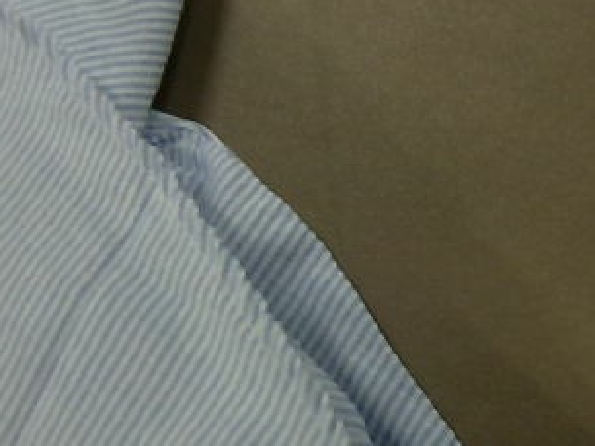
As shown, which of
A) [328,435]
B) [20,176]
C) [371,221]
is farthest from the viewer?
[20,176]

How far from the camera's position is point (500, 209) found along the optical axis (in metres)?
0.181

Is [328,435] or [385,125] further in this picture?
[385,125]

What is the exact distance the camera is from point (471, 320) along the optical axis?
0.179 m

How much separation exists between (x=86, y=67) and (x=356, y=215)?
0.074 metres

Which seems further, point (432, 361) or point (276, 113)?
point (276, 113)

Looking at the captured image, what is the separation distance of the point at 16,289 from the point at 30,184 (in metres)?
0.025

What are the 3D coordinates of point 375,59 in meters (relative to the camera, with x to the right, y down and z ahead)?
(0.017, -0.036, 0.202)

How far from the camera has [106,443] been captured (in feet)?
0.622

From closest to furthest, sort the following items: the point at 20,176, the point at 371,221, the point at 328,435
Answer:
the point at 328,435 < the point at 371,221 < the point at 20,176

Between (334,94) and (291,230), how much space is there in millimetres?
33

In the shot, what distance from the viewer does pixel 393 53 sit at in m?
0.200

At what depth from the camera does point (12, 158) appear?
8.69 inches

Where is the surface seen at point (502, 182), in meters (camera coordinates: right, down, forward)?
(0.042, -0.009, 0.182)

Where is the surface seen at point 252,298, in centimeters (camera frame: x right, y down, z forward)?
(-0.9, 1.5, 18.3)

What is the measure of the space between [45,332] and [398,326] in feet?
0.249

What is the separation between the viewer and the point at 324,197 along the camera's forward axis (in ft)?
0.656

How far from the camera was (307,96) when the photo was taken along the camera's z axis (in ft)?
0.681

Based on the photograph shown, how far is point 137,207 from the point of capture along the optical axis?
19.9cm

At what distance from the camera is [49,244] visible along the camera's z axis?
0.209m

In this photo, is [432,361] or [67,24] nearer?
[432,361]

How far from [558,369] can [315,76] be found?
0.283 feet

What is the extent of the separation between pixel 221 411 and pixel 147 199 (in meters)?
0.049
